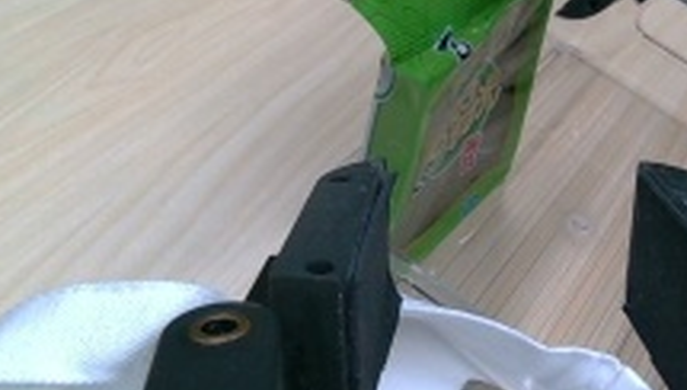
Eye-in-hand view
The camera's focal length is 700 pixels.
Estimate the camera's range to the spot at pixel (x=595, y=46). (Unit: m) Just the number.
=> 0.435
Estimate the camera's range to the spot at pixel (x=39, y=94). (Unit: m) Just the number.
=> 0.349
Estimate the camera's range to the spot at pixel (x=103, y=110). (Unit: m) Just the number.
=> 0.348
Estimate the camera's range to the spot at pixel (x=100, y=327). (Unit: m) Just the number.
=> 0.154
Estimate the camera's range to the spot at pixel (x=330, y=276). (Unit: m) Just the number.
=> 0.080
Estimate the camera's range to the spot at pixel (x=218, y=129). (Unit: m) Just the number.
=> 0.350
